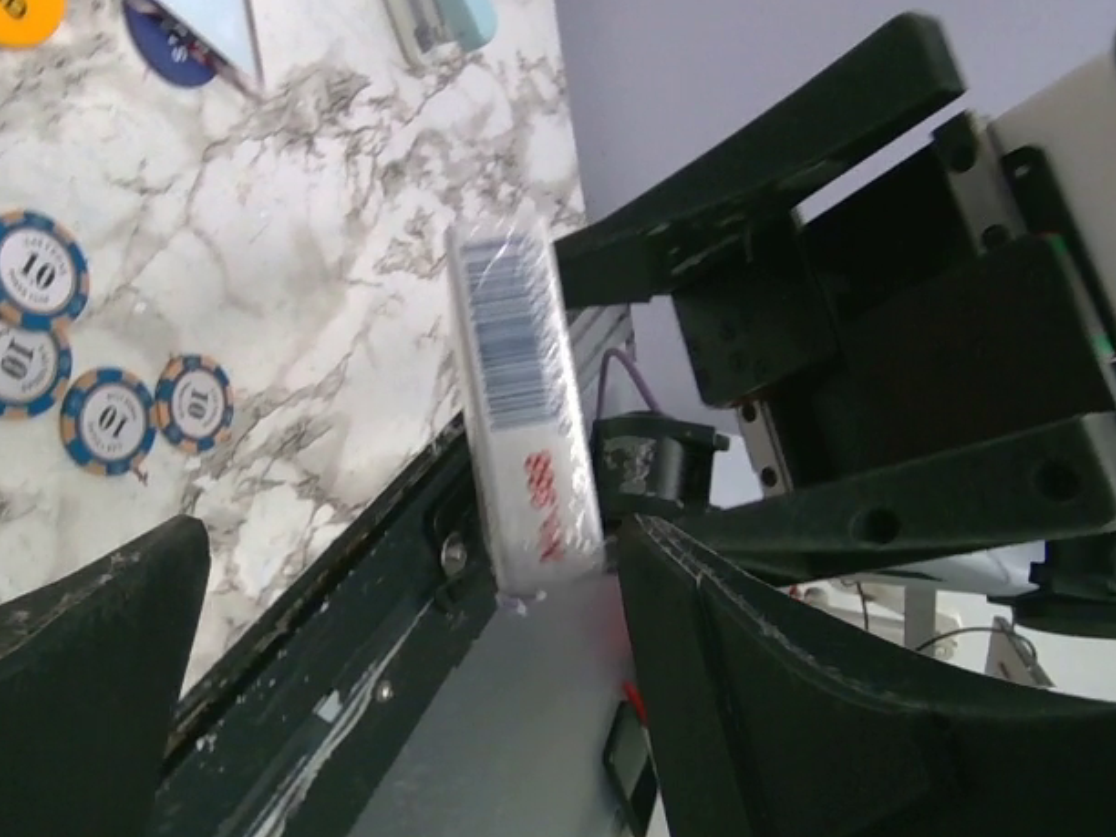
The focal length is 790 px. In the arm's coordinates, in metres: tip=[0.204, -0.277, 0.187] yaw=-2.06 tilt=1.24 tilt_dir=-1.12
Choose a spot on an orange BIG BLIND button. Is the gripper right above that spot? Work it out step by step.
Orange BIG BLIND button: pixel (10, 26)
Going straight down, the gripper lands at: (415, 532)
Error right in the picture ≈ 0.023 m (measured parallel to the ground, though from here the point appears left of the landing spot)
Error up in the picture ≈ 0.150 m
Picture right, in the arm's axes = (cos(yaw), sin(yaw)) = (cos(-2.06), sin(-2.06)) = (-0.470, -0.883)
Picture up, in the arm's axes = (-sin(yaw), cos(yaw)) = (0.883, -0.470)
Move = error right * picture right + error up * picture up = 0.023 * (-0.470, -0.883) + 0.150 * (0.883, -0.470) = (0.122, -0.091) m
Goal = tip + move = (0.204, -0.277) + (0.122, -0.091) = (0.326, -0.368) m
Distance to move = sqrt(0.122^2 + (-0.091)^2) = 0.152 m
Lined up (within 0.02 m)? 0.152 >= 0.02, so no
